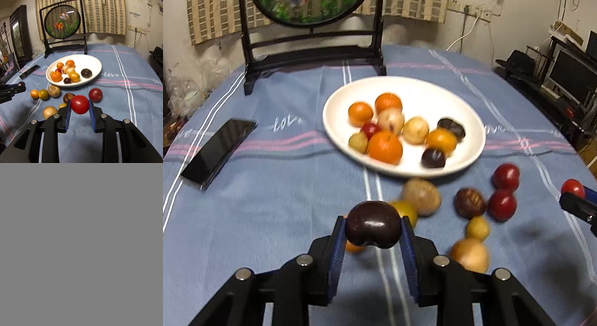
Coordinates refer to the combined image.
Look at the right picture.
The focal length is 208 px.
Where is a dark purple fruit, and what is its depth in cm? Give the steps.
Pixel: (373, 224)
Opposite edges: (345, 222), (401, 226)
Apparent size = √((401 - 345)² + (226 - 222)²) = 56 px
True size ≈ 3.1 cm
Depth = focal length × true size / apparent size = 208 × 3.1 / 56 = 11.5 cm
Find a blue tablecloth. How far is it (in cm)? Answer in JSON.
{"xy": [270, 197], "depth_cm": 22.3}
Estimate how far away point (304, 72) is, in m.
0.468
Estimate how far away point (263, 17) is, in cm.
69.9
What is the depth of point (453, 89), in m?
0.436
